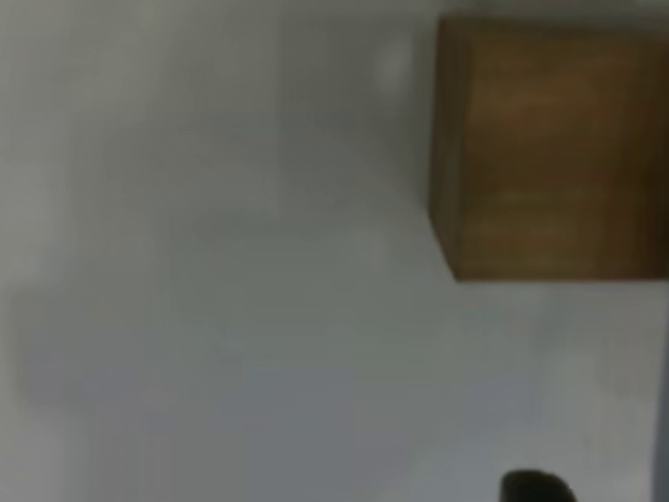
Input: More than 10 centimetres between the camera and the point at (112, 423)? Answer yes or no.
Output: Yes.
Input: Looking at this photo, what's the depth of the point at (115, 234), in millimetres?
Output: 173 millimetres.
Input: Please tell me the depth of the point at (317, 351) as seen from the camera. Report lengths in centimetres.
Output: 18.0 centimetres.
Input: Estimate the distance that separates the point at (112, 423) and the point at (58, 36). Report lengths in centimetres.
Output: 6.6 centimetres.
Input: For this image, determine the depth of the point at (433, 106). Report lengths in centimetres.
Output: 16.7 centimetres.
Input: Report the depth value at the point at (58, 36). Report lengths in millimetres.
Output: 164 millimetres.
